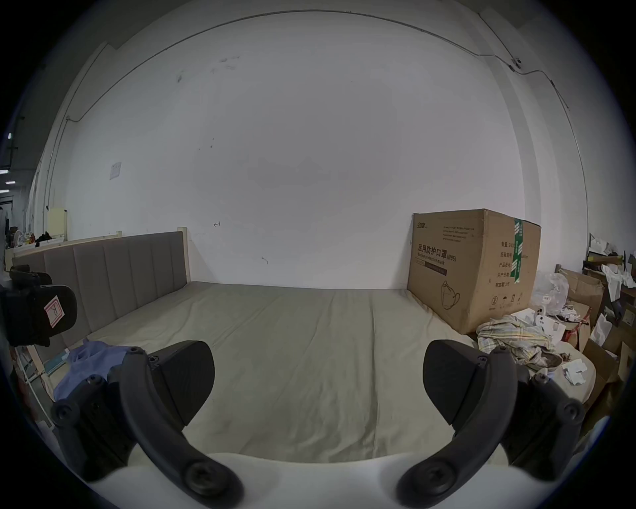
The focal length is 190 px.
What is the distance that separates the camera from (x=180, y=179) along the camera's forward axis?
1.031 meters

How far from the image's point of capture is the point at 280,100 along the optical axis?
3.137 ft

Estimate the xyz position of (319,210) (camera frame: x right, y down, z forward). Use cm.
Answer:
(1.2, -25.8, 108.6)

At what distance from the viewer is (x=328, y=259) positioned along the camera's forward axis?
1.130 m

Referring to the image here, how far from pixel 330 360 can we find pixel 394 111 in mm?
1447

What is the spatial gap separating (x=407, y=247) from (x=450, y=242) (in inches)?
16.08

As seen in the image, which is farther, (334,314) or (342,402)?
(334,314)

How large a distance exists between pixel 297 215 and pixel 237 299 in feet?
1.910

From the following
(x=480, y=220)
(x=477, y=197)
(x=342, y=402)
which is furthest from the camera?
(x=477, y=197)

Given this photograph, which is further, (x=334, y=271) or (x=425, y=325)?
(x=334, y=271)

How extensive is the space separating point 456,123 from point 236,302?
6.350ft

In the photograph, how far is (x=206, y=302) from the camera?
81.3 cm

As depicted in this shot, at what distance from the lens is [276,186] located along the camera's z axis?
1.058 metres

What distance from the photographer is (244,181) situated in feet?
3.446

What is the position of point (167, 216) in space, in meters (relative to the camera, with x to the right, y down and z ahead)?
(-1.100, -0.280, 1.069)

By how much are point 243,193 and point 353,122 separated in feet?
2.720

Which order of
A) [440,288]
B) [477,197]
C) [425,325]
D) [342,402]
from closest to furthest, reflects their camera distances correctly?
[342,402] → [425,325] → [440,288] → [477,197]

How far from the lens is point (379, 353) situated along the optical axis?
0.513m

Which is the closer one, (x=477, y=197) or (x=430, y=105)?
(x=430, y=105)

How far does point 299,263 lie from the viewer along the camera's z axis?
1132 millimetres

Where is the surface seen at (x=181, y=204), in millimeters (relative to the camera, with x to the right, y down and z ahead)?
(-952, -348, 1060)

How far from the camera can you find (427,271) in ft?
2.986

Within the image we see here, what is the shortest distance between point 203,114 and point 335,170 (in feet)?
3.548
